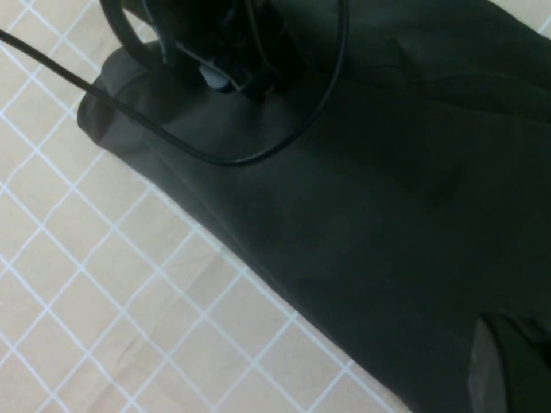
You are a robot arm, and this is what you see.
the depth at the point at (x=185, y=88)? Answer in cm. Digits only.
37.0
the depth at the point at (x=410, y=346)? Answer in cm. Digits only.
30.9
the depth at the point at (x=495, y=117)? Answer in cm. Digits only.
31.5
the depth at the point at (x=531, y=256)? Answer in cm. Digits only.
29.7
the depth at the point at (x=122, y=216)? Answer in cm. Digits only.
39.4
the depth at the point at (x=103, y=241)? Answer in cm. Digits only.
39.4
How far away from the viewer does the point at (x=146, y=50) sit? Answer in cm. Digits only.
31.8
